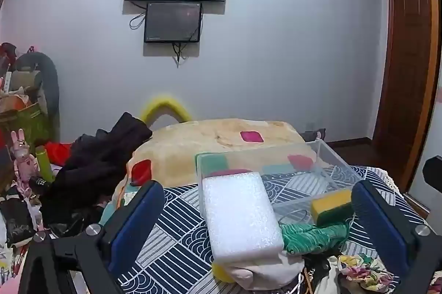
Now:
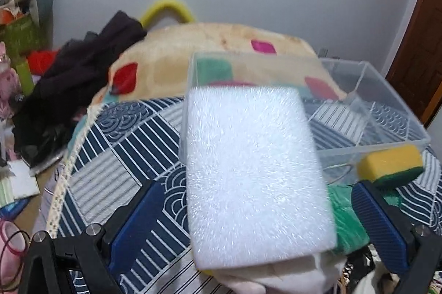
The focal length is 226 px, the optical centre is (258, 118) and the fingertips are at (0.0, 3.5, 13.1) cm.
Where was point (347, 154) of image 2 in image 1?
[299, 203]
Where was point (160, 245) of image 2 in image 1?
[191, 271]
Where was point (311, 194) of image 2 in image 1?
[267, 221]
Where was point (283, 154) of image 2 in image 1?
[252, 205]
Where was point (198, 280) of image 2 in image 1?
[217, 288]
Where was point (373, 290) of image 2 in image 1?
[335, 284]
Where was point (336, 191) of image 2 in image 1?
[294, 225]
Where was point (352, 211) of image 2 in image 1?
[305, 233]
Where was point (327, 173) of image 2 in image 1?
[290, 217]
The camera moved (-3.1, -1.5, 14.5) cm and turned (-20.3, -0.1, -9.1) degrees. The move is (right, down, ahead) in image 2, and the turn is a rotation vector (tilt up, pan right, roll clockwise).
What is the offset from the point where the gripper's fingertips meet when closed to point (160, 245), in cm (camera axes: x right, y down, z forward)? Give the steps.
In image 1: (191, 271)
Lens distortion: too large to triangulate
Estimated depth ≈ 16.1 cm
Right of the camera ≈ -8.6 cm
Down from the camera ≈ 11.2 cm
Offset = (right, down, depth) − fingertips = (-8.6, 11.2, 16.1) − (0.0, 3.5, 13.1) = (-8.6, 7.7, 3.0) cm
Would the fingertips close on that exact spot? no
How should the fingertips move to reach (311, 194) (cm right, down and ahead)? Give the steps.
In image 1: (267, 221)
Lens distortion: too large to triangulate
Estimated depth ≈ 12.0 cm
Right of the camera ≈ 3.0 cm
Down from the camera ≈ 4.3 cm
Offset = (right, down, depth) − fingertips = (3.0, 4.3, 12.0) − (0.0, 3.5, 13.1) = (3.0, 0.8, -1.1) cm
Would the fingertips close on that exact spot? maybe
